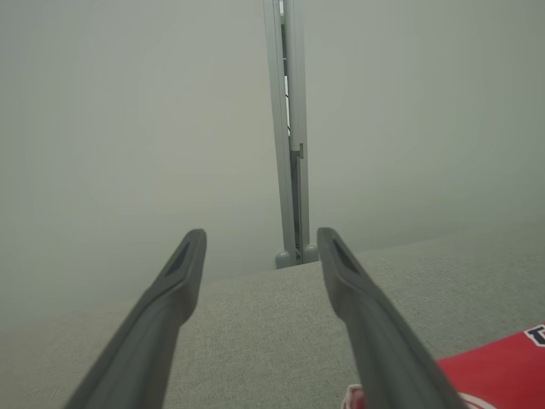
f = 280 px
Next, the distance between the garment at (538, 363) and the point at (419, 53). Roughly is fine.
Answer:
64 cm.
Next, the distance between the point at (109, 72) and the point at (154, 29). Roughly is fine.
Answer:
12 cm.
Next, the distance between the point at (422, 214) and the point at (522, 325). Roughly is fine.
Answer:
52 cm.
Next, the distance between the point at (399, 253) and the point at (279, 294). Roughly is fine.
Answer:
20 cm.
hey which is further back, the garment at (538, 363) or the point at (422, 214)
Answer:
The point at (422, 214).
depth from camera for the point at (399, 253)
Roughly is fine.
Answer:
42 cm.
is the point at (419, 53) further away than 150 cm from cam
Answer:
No.
